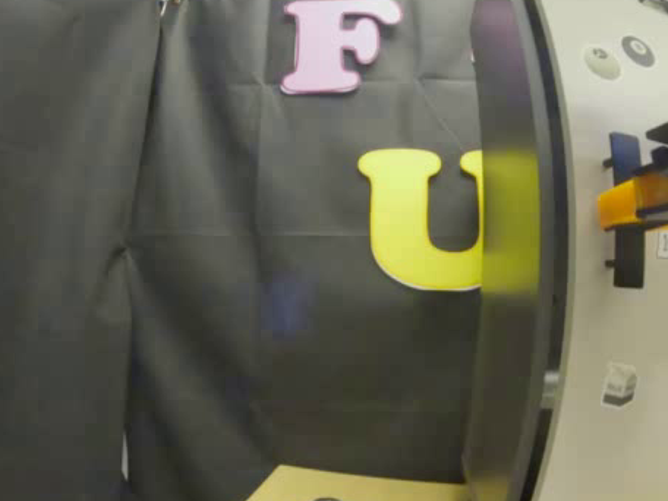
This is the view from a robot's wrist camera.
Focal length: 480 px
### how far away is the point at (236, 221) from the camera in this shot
97.2 centimeters

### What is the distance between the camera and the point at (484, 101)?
74.6 centimeters

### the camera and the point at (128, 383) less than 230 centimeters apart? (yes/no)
Yes

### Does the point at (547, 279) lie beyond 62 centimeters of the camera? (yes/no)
No

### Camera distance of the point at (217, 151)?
100.2 centimeters

